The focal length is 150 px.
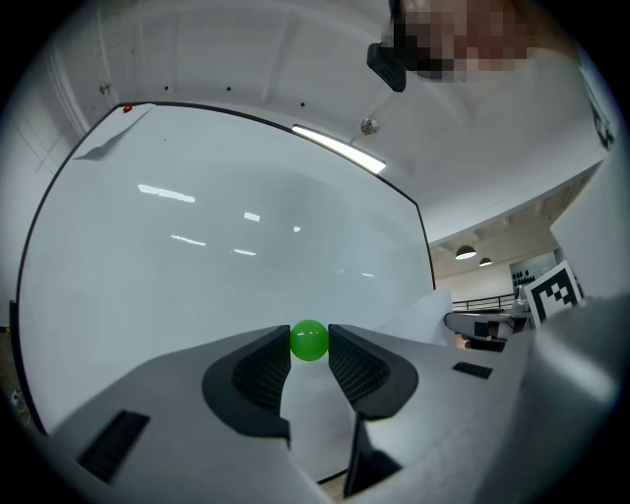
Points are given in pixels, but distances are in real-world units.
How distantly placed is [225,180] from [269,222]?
0.109 meters

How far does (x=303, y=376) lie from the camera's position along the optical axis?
0.191 meters

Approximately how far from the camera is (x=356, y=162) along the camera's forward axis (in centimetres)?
43.2

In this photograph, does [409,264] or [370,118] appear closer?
[409,264]

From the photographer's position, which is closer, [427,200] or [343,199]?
[343,199]

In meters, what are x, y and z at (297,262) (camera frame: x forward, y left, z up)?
(0.242, 0.029, -0.018)

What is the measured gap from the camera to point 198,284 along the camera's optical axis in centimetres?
16.4

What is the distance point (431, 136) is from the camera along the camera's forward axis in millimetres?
1670

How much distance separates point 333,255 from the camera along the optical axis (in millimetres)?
280

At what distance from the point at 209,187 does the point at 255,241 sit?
4.82 inches

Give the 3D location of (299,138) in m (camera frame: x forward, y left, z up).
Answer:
(0.338, 0.041, 0.303)

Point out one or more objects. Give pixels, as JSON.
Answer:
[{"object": "red magnet", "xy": [128, 107]}]

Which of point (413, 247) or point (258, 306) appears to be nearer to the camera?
point (258, 306)

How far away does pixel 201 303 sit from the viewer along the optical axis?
0.523 ft

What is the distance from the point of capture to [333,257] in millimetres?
279

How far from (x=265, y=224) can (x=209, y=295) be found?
13.4cm

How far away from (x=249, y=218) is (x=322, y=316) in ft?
0.657

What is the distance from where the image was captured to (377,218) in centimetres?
39.1
